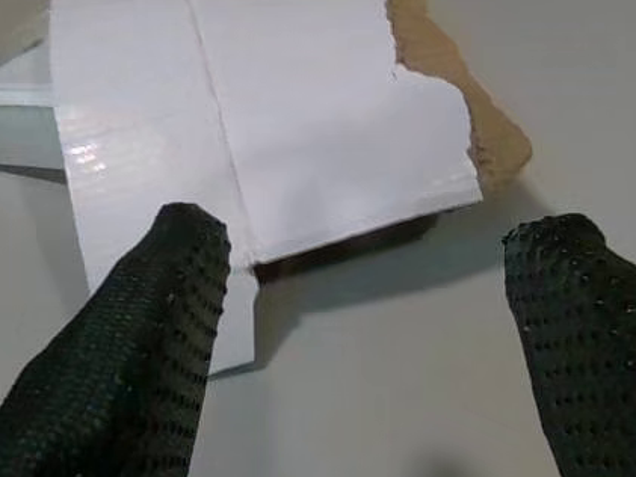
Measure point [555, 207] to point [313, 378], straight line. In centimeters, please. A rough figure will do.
11 cm
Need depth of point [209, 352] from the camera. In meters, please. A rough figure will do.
0.09 m
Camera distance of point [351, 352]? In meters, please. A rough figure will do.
0.18 m
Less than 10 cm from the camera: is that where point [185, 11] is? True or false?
false
